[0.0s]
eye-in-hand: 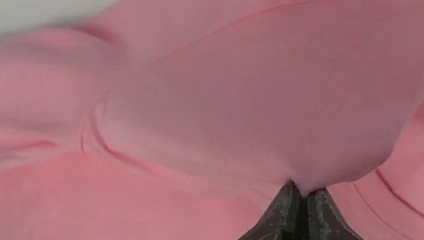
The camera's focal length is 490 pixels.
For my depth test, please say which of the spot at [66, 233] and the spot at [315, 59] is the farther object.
spot at [66, 233]
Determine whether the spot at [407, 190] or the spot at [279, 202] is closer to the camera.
spot at [279, 202]
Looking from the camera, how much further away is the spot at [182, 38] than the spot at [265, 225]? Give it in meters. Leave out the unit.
0.200
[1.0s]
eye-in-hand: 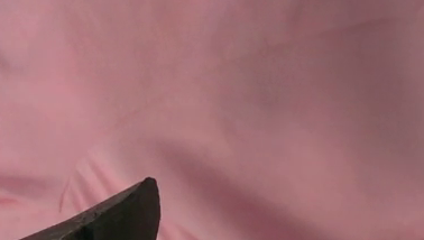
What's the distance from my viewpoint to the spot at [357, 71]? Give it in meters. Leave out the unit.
0.158
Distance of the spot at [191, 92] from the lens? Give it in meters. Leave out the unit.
0.190
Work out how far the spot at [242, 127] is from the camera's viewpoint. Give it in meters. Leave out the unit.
0.186
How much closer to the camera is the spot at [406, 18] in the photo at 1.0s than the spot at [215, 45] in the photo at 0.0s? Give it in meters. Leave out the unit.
0.147
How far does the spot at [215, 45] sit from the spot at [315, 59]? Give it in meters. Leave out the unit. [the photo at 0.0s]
0.063
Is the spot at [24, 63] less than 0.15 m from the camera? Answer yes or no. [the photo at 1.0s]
no
